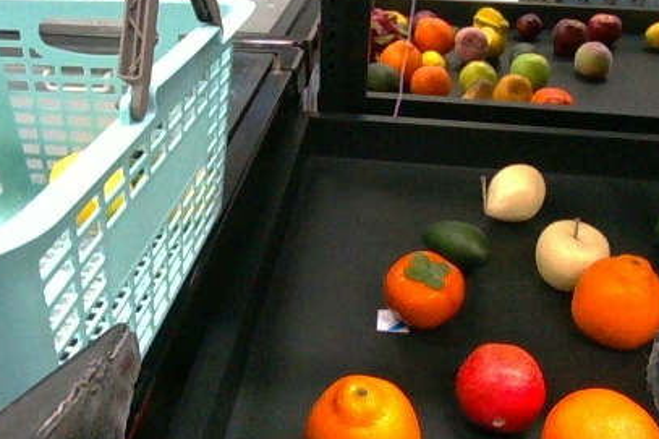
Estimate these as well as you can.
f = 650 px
<question>If this picture were projected onto a translucent screen, which side would the red apple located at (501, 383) be on for someone watching from behind it: right or left?</question>
<answer>Left.</answer>
<question>In standard image coordinates, is the x value of the red apple less than half the image width?</question>
<answer>No.</answer>
